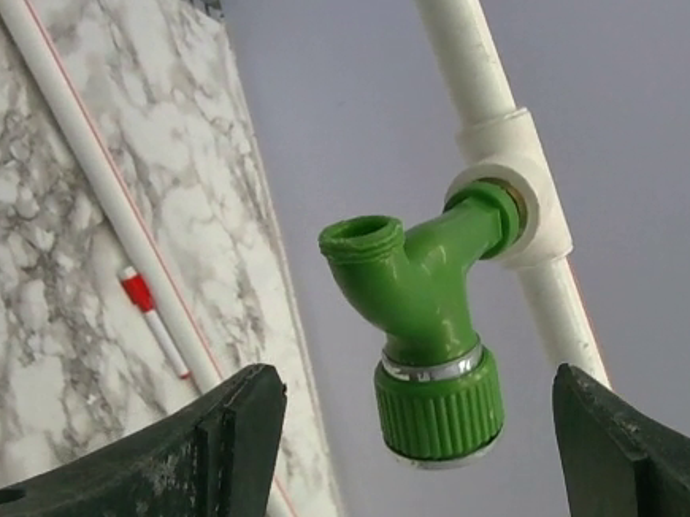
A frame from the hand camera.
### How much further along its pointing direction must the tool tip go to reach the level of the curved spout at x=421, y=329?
0.019 m.

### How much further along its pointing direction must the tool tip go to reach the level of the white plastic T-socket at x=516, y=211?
0.085 m.

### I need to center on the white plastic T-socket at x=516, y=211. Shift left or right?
Right.

